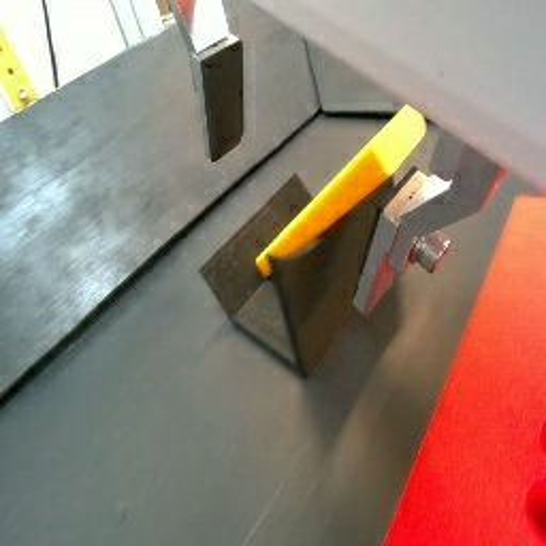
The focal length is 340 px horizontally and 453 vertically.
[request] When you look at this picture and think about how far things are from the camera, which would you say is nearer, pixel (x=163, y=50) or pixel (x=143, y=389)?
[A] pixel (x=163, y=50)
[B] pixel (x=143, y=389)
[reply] B
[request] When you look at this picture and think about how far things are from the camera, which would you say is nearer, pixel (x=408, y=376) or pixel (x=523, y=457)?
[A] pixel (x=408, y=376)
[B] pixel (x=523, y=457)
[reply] B
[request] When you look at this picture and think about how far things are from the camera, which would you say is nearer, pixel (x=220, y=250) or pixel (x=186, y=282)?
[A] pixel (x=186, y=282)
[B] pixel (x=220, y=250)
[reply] B
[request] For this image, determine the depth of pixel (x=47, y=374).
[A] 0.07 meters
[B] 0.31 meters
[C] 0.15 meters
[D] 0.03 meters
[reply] B
